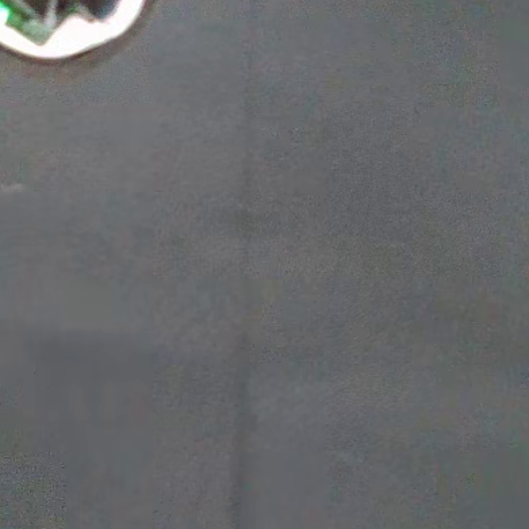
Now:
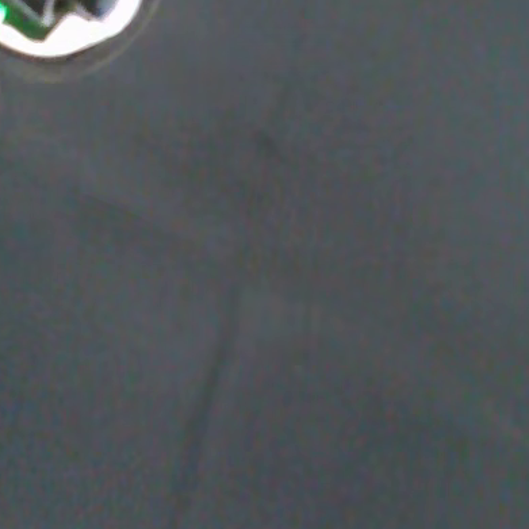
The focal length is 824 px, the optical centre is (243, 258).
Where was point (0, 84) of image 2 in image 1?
out of view
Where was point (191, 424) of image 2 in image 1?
out of view
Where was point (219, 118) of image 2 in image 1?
[179, 217]
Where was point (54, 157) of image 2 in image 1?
out of view
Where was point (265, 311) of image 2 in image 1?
[284, 408]
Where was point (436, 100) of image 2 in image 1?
[435, 119]
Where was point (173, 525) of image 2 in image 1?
out of view
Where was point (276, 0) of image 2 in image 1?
[217, 80]
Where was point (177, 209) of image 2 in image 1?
[151, 326]
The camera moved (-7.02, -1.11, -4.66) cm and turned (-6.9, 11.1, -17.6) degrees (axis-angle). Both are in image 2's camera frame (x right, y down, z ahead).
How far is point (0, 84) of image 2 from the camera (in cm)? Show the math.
In image 1: out of view, so can't triangulate
Depth ≈ 32.5 cm
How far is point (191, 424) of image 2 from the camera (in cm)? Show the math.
In image 1: out of view, so can't triangulate
Depth ≈ 34.0 cm
